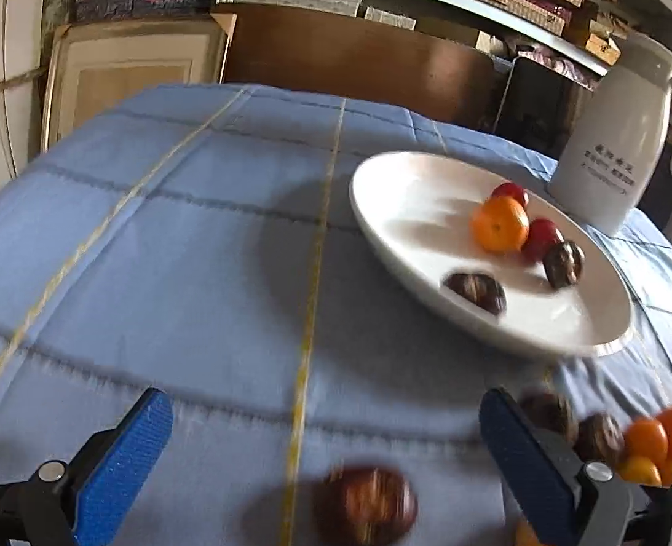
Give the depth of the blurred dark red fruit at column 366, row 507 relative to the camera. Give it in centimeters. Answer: Close to 11.9 cm.
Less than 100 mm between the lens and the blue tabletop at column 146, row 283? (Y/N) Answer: N
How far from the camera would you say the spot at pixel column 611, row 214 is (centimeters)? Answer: It's roughly 42.2 cm from the lens.
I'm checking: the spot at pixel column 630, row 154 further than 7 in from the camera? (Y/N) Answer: Y
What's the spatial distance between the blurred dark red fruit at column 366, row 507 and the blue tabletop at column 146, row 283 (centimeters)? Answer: It's about 17.1 cm.
